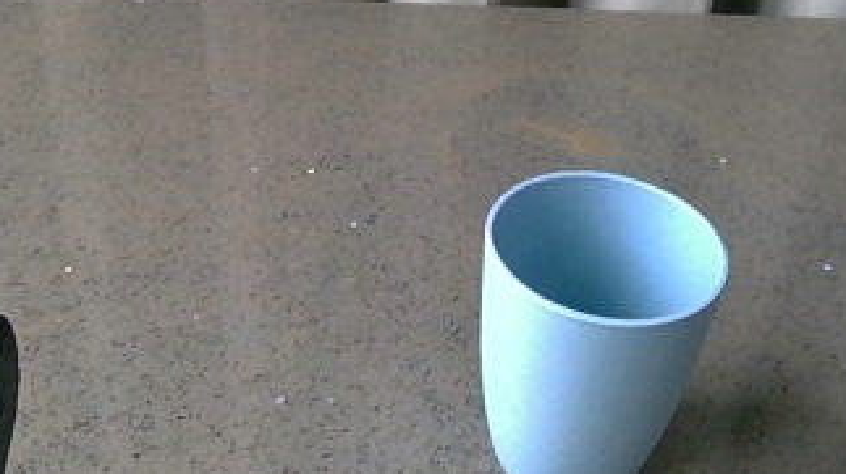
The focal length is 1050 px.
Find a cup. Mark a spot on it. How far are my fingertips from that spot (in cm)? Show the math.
Where the fingertips would meet: pixel (423, 343), depth: about 10.2 cm
Cup: pixel (603, 265), depth: about 38.2 cm
Ahead = object depth - fingertip depth = 38.2 - 10.2 = 28.0 cm
Right of the fingertips: about 9.1 cm
Down from the fingertips: about 3.1 cm
Straight-line distance = sqrt(ahead^2 + right^2 + down^2) = sqrt(28.0^2 + 9.1^2 + 3.1^2) = 29.6 cm
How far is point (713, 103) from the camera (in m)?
0.617
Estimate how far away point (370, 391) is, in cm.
41.7
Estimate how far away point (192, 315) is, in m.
0.453
